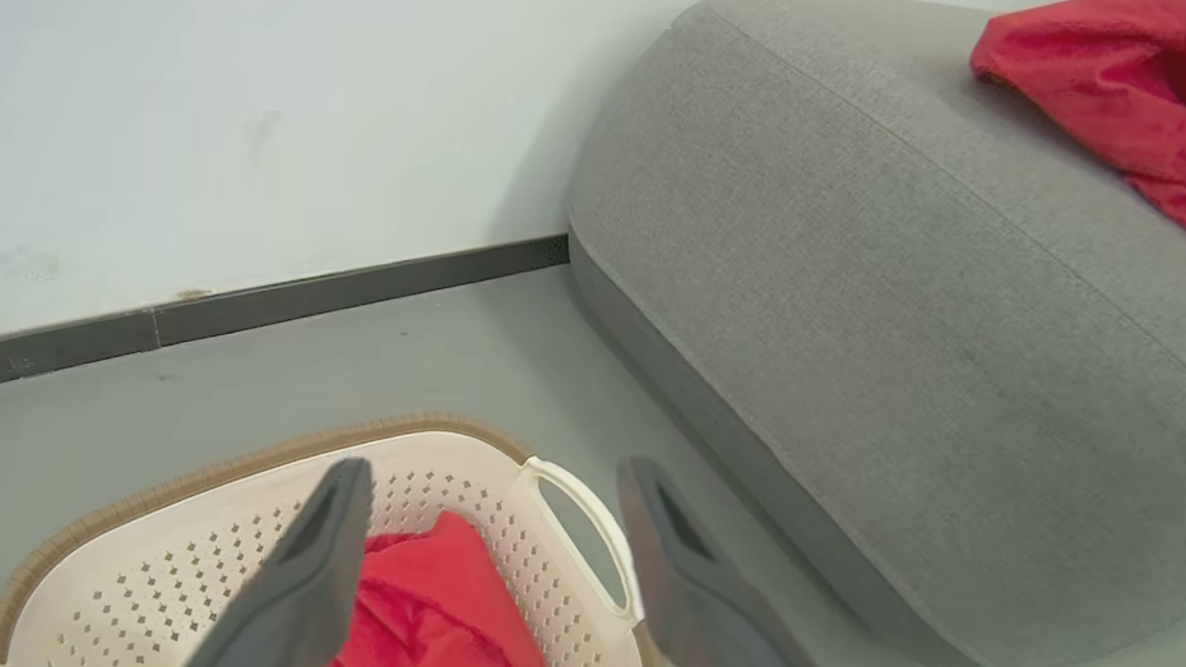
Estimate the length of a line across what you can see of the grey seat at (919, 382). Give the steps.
Real size ≈ 33.8 cm
Edges: (799, 550), (1085, 154)
Size in the image = √((1085 − 799)² + (550 − 154)²) = 488 px
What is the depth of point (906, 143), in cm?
38.0
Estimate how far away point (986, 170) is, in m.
0.360
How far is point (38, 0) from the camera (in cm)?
32.7
